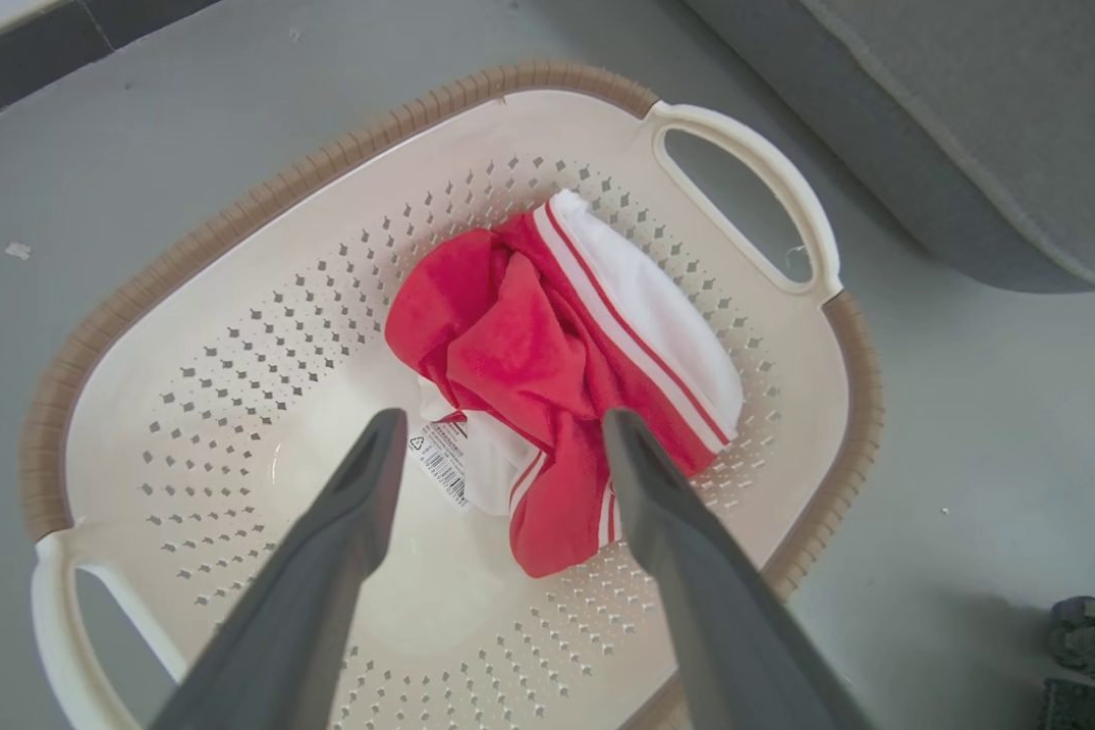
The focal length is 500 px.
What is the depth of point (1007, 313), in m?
0.42
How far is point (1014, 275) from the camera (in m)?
0.33
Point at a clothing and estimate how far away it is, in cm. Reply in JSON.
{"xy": [546, 329], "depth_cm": 22.9}
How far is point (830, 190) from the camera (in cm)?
42.1
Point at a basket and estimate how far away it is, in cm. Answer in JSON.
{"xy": [220, 378], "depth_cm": 22.2}
